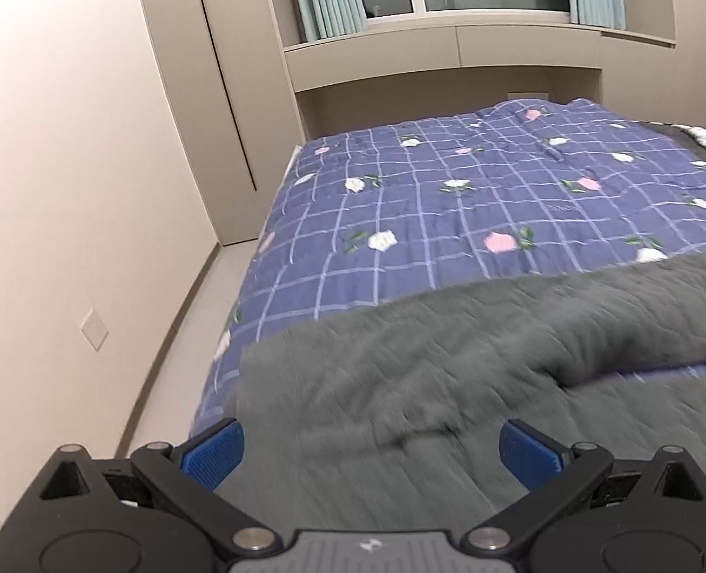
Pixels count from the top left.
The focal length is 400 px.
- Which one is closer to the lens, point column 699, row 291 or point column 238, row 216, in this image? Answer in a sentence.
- Point column 699, row 291 is closest.
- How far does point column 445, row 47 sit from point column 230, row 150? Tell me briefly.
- About 3.3 feet.
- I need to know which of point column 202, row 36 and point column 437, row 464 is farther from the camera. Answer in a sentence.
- Point column 202, row 36 is the farther one.
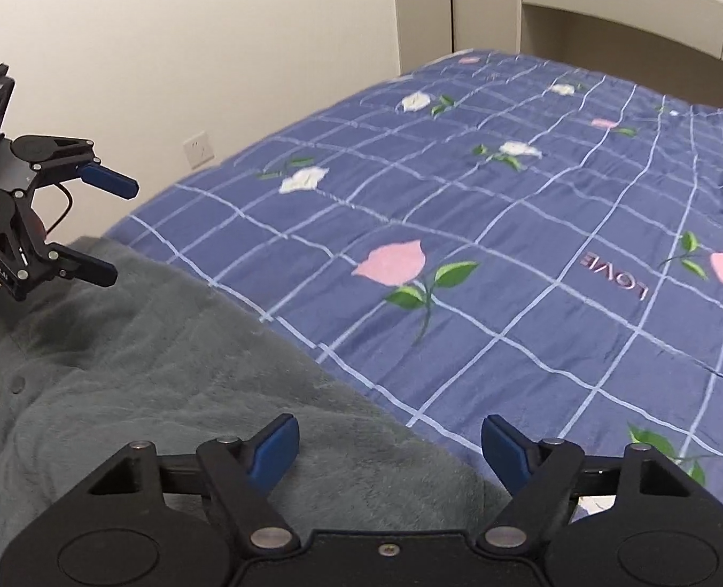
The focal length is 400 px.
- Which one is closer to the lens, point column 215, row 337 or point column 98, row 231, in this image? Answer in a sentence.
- Point column 215, row 337 is closest.
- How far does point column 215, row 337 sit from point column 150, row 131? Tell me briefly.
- About 3.5 feet.
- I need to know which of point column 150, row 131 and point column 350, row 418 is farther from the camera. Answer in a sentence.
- Point column 150, row 131 is the farther one.
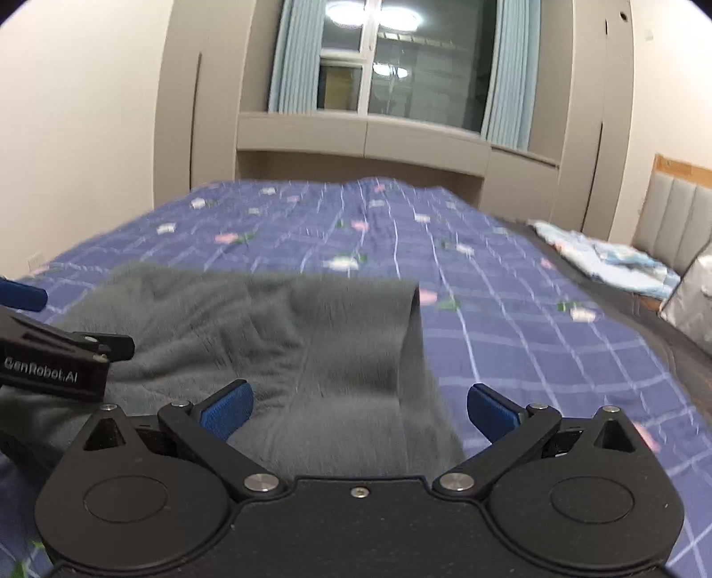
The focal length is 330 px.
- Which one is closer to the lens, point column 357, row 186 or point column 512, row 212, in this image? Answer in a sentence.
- Point column 357, row 186 is closest.
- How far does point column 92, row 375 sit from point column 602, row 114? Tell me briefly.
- About 7.8 feet.
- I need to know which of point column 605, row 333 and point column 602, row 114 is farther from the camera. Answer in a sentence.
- Point column 602, row 114 is the farther one.
